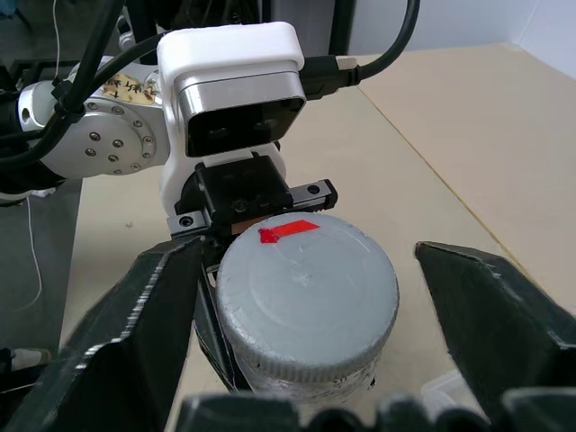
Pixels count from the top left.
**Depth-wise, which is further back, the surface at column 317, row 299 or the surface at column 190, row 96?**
the surface at column 190, row 96

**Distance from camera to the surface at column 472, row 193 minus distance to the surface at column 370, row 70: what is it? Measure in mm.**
~263 millimeters

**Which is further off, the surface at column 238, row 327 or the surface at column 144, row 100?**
the surface at column 144, row 100

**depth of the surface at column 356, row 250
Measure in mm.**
~101 millimeters

